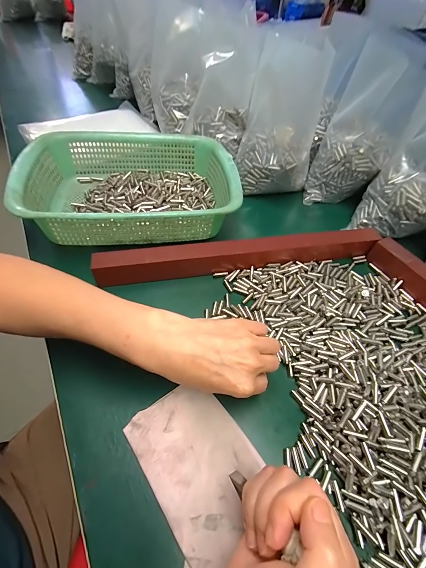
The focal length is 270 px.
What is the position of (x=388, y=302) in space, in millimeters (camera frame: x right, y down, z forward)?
(233, 24, 355)

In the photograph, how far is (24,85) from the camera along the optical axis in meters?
0.762

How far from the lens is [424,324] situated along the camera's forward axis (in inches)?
13.27

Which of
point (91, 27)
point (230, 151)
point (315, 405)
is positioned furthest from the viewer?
point (91, 27)

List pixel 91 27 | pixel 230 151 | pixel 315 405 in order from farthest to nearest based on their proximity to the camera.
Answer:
pixel 91 27 > pixel 230 151 > pixel 315 405

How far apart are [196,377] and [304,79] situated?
0.422 m

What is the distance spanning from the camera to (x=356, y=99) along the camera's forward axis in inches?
15.97

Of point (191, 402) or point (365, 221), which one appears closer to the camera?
point (191, 402)

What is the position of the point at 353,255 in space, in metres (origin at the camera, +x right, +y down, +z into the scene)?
(0.213, -0.043, 0.406)

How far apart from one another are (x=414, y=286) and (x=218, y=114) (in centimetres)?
41.2

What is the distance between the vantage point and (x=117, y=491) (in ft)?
0.731

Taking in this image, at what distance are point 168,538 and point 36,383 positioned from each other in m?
0.640

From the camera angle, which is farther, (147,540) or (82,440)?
(82,440)

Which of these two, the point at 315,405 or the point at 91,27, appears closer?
the point at 315,405

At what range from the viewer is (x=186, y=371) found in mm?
216

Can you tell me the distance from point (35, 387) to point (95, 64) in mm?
870

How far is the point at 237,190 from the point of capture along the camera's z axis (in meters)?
0.372

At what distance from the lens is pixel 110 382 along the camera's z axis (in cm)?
27.4

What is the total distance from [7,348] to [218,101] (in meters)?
0.726

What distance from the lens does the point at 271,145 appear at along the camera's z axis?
1.443ft

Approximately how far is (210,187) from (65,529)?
1.818 ft

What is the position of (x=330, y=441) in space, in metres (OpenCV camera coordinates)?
(0.110, 0.147, 0.248)

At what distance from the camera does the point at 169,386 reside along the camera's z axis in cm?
27.3
